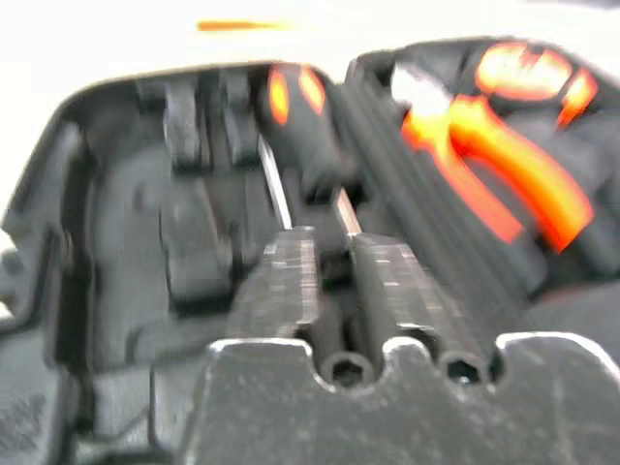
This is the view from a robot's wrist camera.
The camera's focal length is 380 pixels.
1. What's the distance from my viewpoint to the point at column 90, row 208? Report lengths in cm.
16.5 cm
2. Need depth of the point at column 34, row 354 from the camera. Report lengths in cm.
10.9 cm
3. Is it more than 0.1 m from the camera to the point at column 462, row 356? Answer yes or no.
no
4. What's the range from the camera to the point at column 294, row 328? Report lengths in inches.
2.1 in
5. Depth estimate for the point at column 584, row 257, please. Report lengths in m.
0.136 m
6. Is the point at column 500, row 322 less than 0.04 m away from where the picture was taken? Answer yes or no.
no
